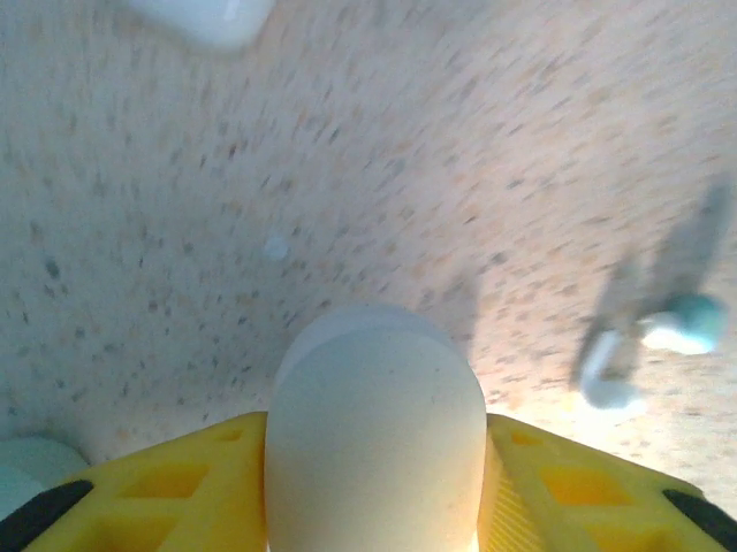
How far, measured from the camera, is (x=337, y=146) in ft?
0.46

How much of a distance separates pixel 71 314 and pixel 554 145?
0.16 m

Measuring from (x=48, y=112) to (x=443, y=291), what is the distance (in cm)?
12.9

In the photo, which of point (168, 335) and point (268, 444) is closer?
point (268, 444)

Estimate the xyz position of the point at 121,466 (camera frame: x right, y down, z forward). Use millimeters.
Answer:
(-37, 29, 66)

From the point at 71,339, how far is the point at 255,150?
7.8cm

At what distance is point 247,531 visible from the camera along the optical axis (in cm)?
7.0

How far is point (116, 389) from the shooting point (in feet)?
0.43

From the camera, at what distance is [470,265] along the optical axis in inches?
5.86

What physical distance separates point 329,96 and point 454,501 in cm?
11.8

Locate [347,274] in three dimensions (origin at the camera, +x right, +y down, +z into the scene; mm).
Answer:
(-7, 0, 142)

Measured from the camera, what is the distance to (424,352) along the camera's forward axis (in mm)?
78

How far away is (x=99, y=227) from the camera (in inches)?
5.13

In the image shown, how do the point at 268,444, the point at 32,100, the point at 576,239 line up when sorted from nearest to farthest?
the point at 268,444, the point at 32,100, the point at 576,239

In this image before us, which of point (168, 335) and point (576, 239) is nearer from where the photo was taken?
point (168, 335)

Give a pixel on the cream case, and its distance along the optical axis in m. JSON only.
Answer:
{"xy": [374, 392], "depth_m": 0.075}

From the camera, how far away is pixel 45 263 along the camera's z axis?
12.8cm

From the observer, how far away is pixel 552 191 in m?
0.15
